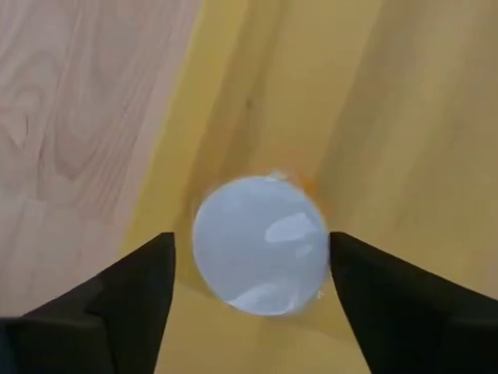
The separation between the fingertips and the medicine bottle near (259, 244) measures 1.2 centimetres.
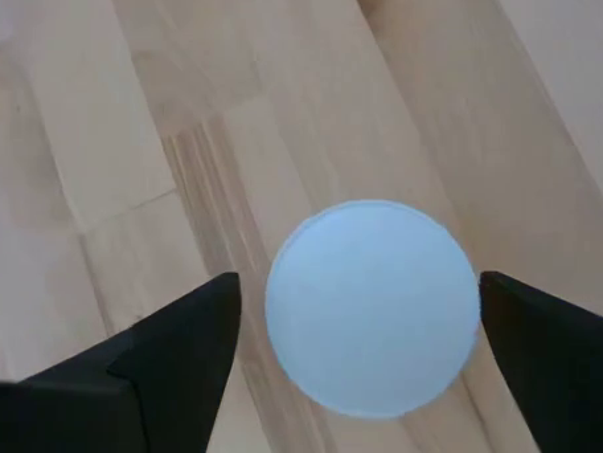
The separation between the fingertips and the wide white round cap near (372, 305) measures 2.3 centimetres.
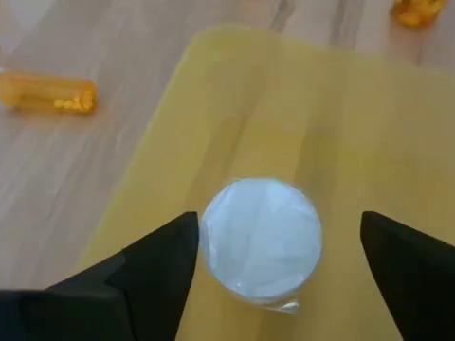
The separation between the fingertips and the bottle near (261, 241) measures 1.0 centimetres.
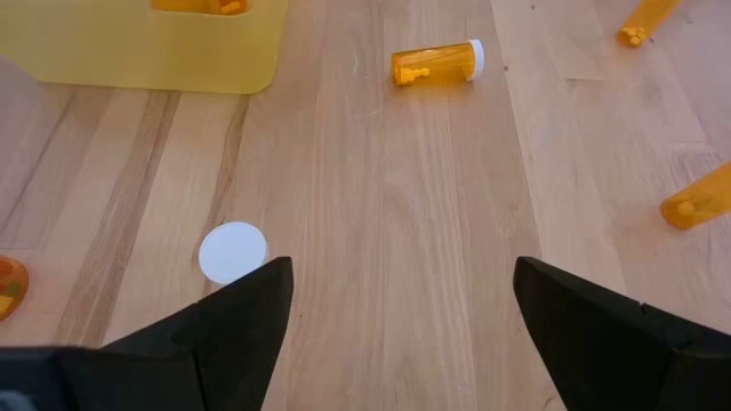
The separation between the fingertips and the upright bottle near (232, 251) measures 7.2 centimetres.
